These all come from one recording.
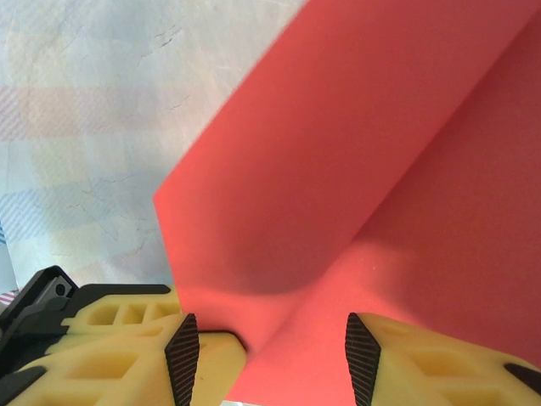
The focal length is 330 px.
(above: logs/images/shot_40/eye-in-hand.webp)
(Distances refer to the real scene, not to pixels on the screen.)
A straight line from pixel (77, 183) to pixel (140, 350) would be 0.225 meters long.
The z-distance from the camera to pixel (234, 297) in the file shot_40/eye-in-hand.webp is 0.112 meters.
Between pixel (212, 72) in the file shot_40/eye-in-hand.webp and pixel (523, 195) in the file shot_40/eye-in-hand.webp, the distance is 0.108 meters.
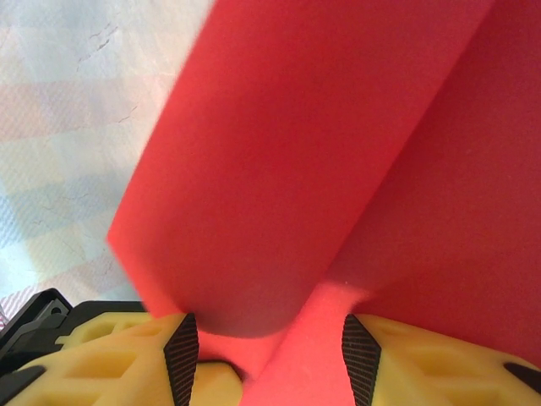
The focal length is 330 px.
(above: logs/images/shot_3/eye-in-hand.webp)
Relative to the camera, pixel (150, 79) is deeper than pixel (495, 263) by 0.047 meters.
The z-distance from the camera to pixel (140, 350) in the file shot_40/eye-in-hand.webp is 0.069 meters.
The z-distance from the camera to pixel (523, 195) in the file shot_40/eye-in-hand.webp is 0.074 meters.
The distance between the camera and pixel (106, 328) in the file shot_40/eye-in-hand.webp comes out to 0.118 meters.
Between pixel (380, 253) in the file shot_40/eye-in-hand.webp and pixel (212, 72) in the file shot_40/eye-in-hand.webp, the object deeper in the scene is pixel (212, 72) in the file shot_40/eye-in-hand.webp.
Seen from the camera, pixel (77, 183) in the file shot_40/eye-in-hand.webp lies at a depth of 0.253 meters.
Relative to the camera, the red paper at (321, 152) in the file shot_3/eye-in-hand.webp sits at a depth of 0.070 meters.
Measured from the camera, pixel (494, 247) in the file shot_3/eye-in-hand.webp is 0.064 meters away.
